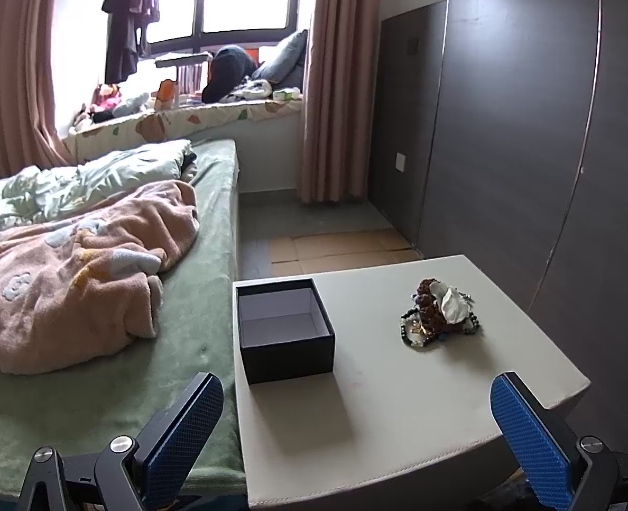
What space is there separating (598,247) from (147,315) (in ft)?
2.982

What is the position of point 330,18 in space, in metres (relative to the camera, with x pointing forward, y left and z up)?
(1.387, -0.039, 1.257)

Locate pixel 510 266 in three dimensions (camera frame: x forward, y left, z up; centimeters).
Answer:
(87.9, -60.8, -2.6)

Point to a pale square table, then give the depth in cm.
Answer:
(404,421), 29.7 cm

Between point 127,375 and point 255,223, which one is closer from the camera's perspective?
point 127,375

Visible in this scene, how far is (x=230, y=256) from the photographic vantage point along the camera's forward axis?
645mm

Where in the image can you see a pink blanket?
[52,276]

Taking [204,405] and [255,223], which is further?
[255,223]

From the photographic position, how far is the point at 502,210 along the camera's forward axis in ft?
2.933

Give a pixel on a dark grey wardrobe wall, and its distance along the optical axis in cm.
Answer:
[590, 150], 53.6 cm

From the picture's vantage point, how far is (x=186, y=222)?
2.106 ft

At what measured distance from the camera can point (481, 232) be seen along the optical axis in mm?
1013

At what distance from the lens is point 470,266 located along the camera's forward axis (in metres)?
0.556

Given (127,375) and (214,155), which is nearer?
(127,375)

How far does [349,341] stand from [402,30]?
163.0cm

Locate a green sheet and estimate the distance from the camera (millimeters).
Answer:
[87,388], 318 millimeters

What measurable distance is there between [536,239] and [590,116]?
0.391m

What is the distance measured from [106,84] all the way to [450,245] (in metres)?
2.369

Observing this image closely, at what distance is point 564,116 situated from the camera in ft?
1.944

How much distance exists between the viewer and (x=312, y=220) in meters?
1.819

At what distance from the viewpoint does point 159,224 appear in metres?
0.590
